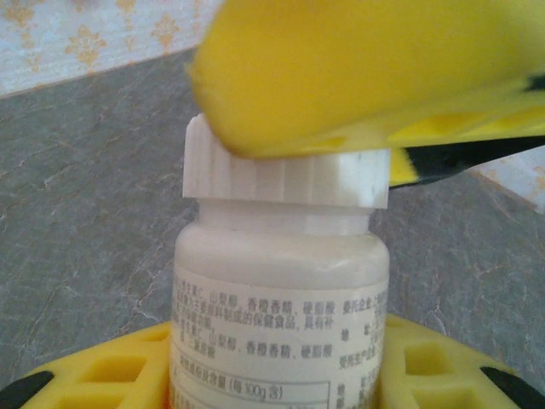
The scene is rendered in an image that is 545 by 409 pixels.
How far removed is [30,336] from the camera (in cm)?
23.9

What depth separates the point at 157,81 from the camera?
509 millimetres

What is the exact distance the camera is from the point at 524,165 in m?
0.553

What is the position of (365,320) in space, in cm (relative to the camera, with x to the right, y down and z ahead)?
(1.7, 2.0, 5.9)

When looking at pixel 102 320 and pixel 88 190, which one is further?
pixel 88 190

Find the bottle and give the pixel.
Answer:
(281, 315)

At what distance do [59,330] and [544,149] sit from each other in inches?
26.87

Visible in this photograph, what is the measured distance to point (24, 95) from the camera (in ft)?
1.354

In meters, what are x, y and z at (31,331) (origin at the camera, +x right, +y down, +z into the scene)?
(-0.173, 0.092, 0.242)

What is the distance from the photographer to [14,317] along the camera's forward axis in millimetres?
245

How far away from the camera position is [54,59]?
0.432 metres

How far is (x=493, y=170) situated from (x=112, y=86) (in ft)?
2.089

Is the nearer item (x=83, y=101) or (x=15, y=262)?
(x=15, y=262)

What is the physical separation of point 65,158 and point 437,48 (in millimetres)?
406

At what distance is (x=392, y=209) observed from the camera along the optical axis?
1.440ft

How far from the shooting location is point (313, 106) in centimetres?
3.8

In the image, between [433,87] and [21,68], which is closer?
[433,87]

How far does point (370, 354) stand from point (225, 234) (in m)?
0.034
